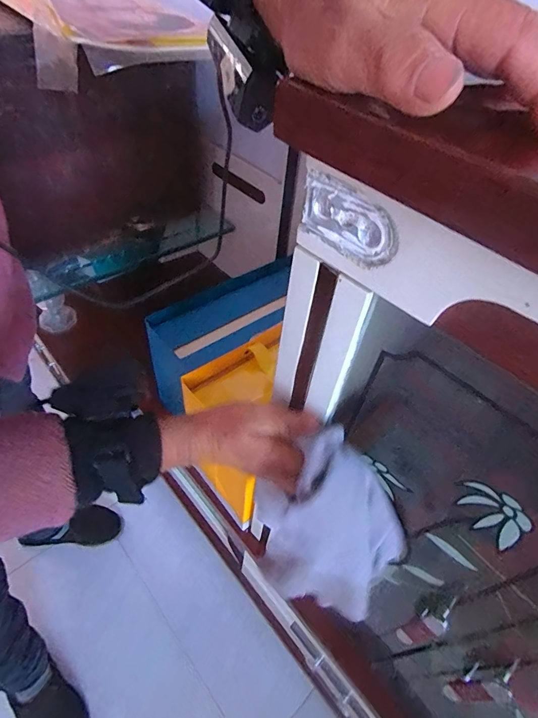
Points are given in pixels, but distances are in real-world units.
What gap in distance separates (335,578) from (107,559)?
861 mm

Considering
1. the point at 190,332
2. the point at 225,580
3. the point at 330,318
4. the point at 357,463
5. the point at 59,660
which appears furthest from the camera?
the point at 225,580

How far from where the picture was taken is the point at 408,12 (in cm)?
13.9

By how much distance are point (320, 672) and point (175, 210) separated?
0.998 metres

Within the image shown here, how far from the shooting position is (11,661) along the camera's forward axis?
0.699 m

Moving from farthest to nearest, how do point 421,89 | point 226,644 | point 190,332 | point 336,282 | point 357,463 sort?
point 226,644, point 190,332, point 357,463, point 336,282, point 421,89

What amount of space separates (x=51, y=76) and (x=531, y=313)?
623mm

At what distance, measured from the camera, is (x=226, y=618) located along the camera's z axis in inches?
36.66

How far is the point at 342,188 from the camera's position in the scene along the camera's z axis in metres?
0.196

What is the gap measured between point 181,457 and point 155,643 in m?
0.773

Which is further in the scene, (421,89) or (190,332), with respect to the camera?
(190,332)

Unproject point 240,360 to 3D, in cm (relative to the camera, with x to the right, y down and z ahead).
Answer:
(-4.1, 0.2, 56.7)

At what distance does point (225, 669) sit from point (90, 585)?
0.351 m

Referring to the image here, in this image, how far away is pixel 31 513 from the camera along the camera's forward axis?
266 mm

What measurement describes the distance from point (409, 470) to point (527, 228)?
0.650ft

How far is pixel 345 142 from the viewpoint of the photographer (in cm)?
16.1

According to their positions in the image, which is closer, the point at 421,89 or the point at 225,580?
the point at 421,89

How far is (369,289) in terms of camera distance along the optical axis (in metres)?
0.214

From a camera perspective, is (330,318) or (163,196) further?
(163,196)

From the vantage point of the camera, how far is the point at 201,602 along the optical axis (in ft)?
3.089

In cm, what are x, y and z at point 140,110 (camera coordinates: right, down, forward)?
(-24.7, -47.5, 74.7)

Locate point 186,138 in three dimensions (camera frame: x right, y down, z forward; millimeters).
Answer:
(-188, -506, 894)

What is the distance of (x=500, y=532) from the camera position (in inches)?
9.35
